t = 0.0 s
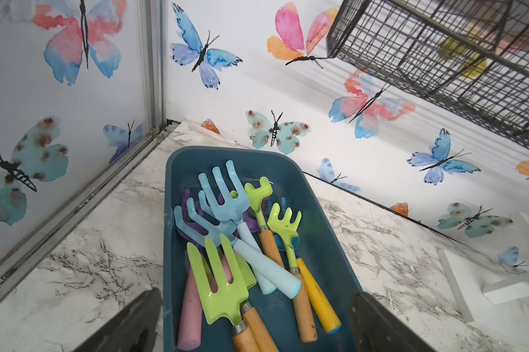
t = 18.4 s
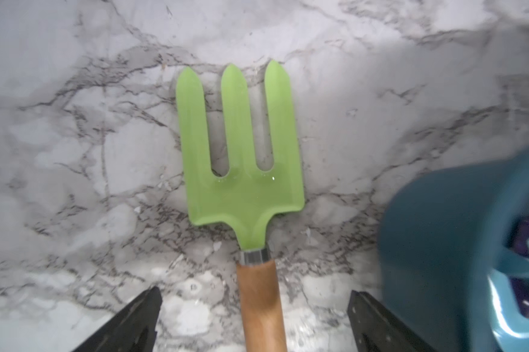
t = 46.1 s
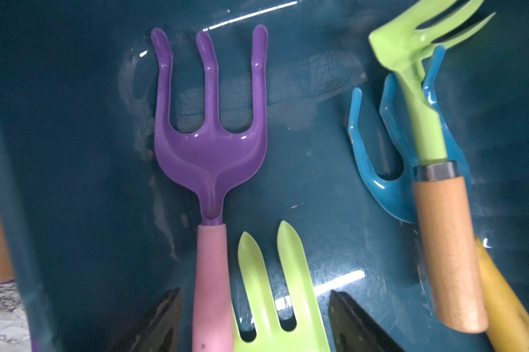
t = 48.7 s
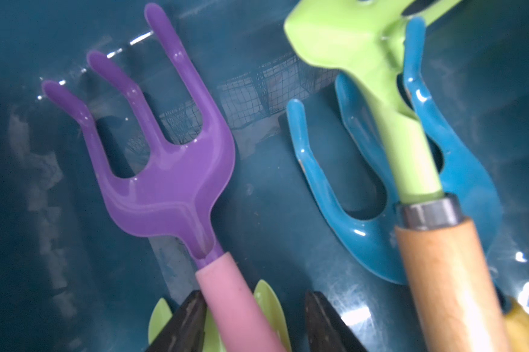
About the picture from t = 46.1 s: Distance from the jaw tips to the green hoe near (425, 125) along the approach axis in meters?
Around 0.05 m forward.
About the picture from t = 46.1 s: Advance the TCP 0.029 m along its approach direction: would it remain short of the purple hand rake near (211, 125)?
yes
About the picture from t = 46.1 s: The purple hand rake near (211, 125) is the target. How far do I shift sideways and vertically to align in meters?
That's 0.03 m to the left and 0.06 m up.
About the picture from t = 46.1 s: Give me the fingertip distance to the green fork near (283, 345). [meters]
0.06 m, roughly.
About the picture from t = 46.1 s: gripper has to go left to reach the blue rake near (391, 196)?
no
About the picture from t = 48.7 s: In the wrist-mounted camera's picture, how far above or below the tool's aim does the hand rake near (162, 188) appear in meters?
Jog 0.04 m up.
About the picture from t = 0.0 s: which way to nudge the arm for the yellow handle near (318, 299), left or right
Right!
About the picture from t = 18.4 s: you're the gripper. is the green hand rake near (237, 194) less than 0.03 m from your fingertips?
no
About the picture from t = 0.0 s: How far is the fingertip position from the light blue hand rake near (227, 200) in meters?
It measures 0.26 m.
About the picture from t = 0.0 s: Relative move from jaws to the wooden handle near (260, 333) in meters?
0.01 m to the right, 0.18 m down and 0.08 m forward to reach the wooden handle near (260, 333).
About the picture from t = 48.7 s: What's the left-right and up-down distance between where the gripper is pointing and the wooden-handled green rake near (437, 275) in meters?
0.06 m to the right and 0.03 m up, roughly.
